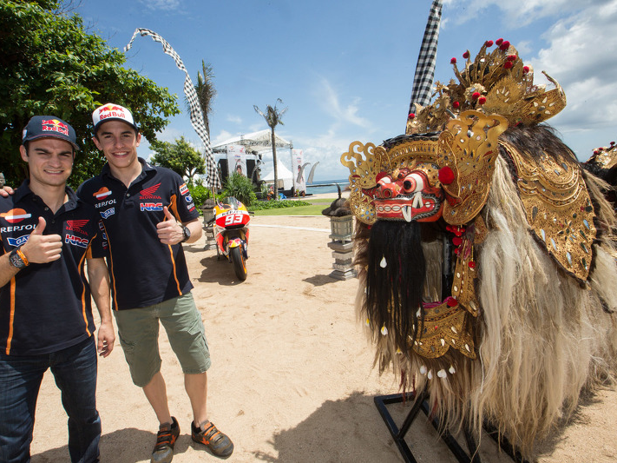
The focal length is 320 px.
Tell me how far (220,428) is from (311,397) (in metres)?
0.69

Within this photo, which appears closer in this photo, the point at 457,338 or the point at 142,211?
the point at 457,338

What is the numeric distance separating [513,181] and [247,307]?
3.59 m

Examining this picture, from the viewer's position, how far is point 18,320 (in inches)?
54.7

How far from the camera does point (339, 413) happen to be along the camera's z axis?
2.31m

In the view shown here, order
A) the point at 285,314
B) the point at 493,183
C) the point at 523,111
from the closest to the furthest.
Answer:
the point at 493,183, the point at 523,111, the point at 285,314

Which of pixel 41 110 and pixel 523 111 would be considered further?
pixel 41 110

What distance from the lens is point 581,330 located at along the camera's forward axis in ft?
5.39

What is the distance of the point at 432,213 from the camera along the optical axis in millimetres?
1439

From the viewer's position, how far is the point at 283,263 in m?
6.37

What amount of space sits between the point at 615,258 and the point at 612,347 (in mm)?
707

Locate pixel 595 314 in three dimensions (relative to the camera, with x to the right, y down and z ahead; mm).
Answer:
(1535, 447, 1808)

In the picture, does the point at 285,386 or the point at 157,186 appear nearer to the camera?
the point at 157,186

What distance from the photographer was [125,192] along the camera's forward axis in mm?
1803

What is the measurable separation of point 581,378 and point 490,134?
1378 millimetres

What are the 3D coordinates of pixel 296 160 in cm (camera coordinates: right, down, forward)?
(-111, -613, 2779)

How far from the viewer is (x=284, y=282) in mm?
5244

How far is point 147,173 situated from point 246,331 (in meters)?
2.33

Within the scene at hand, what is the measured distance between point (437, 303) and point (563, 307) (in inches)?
22.6

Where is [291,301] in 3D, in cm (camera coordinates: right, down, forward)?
(-25, 97, 443)

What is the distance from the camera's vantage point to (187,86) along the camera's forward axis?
5.99 m

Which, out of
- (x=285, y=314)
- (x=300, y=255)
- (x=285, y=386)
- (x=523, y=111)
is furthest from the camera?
(x=300, y=255)

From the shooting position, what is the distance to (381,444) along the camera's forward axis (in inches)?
80.1
